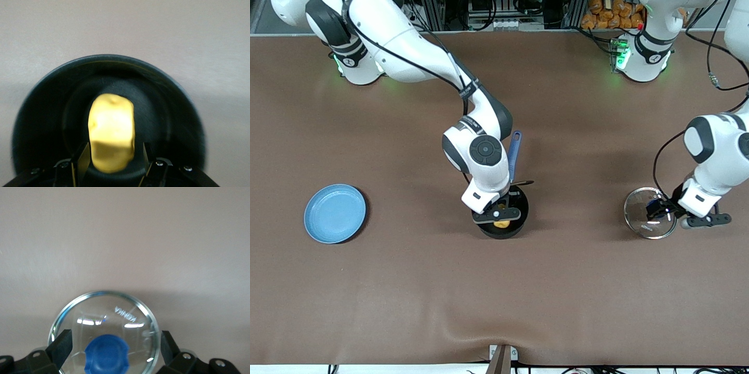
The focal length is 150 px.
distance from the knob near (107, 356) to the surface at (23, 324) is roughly one hundred thirty-seven millimetres
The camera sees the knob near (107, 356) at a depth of one hundred eighty-three millimetres.
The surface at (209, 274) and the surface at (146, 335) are one hundred fifty-five millimetres apart.
